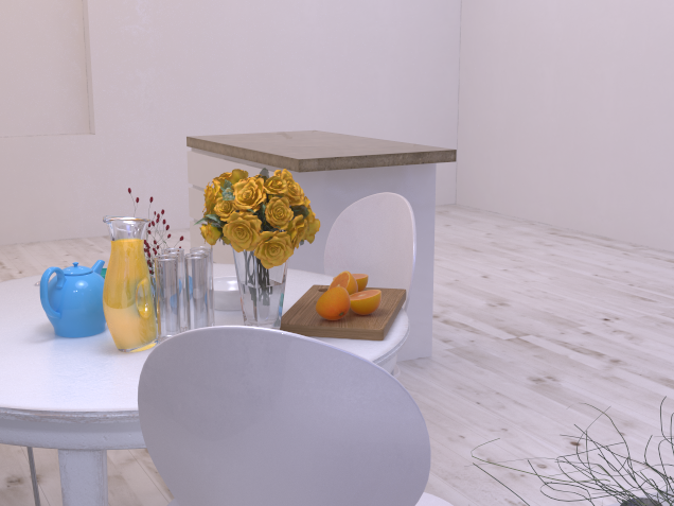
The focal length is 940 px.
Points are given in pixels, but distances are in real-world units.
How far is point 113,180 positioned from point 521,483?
174 inches

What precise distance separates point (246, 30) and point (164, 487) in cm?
462

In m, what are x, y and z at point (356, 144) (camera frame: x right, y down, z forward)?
(0.08, -0.43, 3.77)

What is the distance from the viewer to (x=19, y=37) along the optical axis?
6087 mm

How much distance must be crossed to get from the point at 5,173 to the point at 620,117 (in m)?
3.98

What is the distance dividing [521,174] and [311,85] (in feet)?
5.54

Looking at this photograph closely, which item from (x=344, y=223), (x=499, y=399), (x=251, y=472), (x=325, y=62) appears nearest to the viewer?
(x=251, y=472)

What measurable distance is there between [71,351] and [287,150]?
6.19 feet

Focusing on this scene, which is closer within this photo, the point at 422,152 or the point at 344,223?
the point at 344,223

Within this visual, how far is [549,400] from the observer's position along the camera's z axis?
3.33 m

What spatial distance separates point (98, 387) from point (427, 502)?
0.60 metres

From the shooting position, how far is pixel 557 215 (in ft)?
22.0

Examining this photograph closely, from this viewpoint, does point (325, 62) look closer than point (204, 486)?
No

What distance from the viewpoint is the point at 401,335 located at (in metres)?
1.91

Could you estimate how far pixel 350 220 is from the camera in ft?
8.30

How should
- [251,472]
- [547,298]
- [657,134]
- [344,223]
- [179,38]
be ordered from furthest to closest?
[179,38], [657,134], [547,298], [344,223], [251,472]

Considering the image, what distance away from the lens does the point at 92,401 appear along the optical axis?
1.54m

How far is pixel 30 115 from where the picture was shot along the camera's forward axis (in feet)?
20.3

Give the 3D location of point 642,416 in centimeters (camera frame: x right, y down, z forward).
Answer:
(102, 55, 319)

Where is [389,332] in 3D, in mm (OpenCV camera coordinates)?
(107, 164, 1936)

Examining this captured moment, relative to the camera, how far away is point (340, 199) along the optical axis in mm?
3494

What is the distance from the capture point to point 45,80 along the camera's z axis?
244 inches
